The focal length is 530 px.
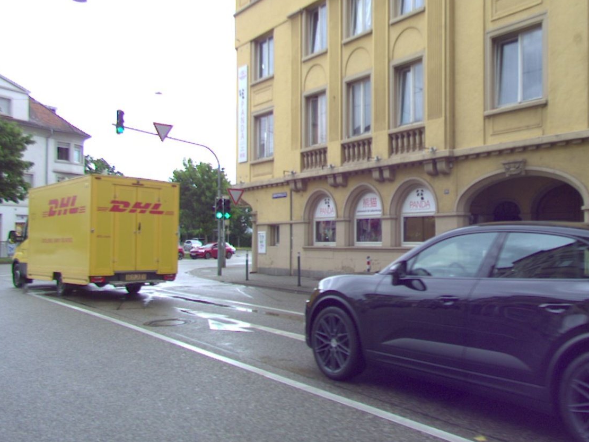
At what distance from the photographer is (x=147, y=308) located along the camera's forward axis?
37.4 feet

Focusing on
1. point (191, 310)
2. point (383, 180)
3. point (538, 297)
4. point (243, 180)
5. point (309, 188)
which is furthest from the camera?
point (243, 180)

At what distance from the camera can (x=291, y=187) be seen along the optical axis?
20.3 metres

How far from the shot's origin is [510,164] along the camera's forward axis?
41.4 feet

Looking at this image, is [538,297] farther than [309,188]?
No

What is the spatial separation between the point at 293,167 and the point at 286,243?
2.93 m

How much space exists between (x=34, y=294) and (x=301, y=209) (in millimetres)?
9167

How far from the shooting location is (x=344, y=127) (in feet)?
58.4

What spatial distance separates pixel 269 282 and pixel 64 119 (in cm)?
4369

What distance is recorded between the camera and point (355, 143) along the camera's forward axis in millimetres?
17446

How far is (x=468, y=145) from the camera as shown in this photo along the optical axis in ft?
44.6

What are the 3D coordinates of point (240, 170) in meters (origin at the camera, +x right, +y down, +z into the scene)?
(-2.27, -2.13, 23.74)

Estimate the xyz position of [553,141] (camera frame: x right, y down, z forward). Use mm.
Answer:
(6094, -1830, 11775)

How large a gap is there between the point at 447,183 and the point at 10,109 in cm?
4596

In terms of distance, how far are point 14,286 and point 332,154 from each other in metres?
10.4

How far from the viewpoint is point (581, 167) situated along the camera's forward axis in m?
11.2

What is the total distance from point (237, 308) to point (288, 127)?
35.4 feet

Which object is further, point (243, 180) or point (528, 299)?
point (243, 180)

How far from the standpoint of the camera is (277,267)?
21441 millimetres

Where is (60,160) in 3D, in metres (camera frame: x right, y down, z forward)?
(-21.34, -5.41, 52.91)

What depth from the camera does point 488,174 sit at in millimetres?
13270

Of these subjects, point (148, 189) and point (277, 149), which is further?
point (277, 149)

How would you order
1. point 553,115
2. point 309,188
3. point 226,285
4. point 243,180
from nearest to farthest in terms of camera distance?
point 553,115, point 226,285, point 309,188, point 243,180
